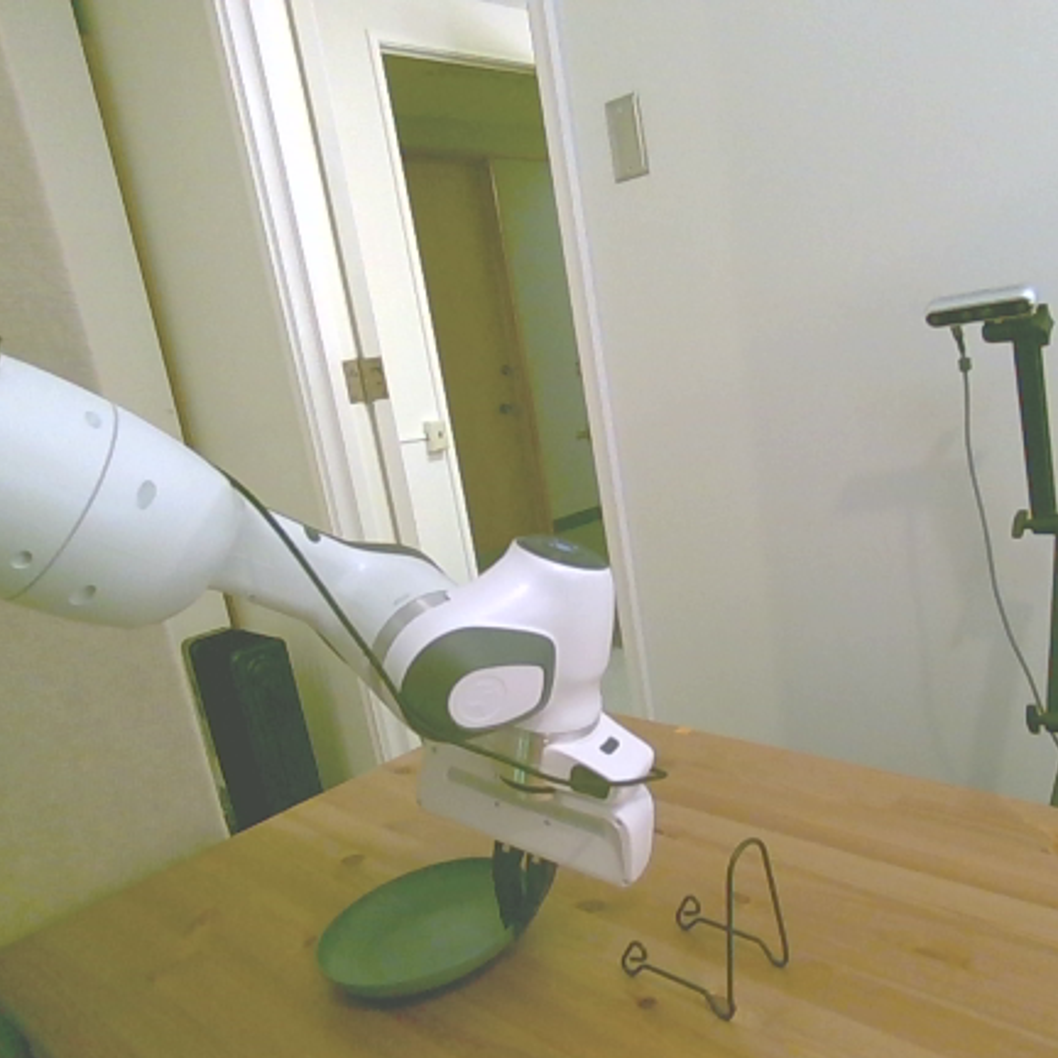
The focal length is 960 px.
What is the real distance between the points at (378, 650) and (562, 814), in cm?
20.3
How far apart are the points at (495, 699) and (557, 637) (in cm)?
6.2
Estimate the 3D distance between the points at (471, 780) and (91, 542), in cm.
38.1
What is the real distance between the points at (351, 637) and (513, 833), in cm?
21.0
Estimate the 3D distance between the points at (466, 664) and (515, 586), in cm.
6.8
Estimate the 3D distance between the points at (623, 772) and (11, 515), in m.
0.416
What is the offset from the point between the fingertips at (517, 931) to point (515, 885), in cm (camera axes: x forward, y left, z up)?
-2.8, -0.2, 4.8
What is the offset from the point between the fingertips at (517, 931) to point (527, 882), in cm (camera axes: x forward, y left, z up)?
-3.4, -1.3, 5.2
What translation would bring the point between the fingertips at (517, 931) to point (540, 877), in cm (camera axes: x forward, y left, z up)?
-4.0, -2.4, 5.8
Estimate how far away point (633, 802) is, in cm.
71.6
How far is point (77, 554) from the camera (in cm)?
43.8
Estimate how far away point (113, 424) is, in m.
0.459
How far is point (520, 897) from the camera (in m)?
0.783
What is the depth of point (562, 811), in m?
0.736
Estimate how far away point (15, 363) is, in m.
0.437
